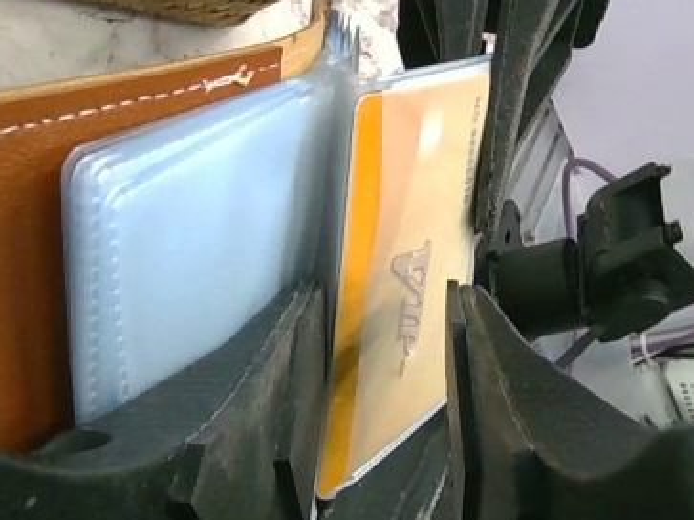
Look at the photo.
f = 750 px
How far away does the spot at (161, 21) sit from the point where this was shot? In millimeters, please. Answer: 312
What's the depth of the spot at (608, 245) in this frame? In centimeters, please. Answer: 44.2
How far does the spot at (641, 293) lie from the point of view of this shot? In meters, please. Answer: 0.425
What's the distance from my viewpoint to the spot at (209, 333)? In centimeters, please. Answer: 11.3
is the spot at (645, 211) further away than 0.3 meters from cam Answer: Yep
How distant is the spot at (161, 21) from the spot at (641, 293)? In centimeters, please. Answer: 29.7
